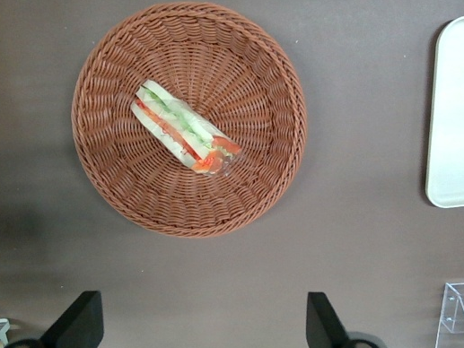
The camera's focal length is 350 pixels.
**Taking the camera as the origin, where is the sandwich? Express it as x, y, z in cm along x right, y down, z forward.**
(-5.4, -6.4, 39.0)

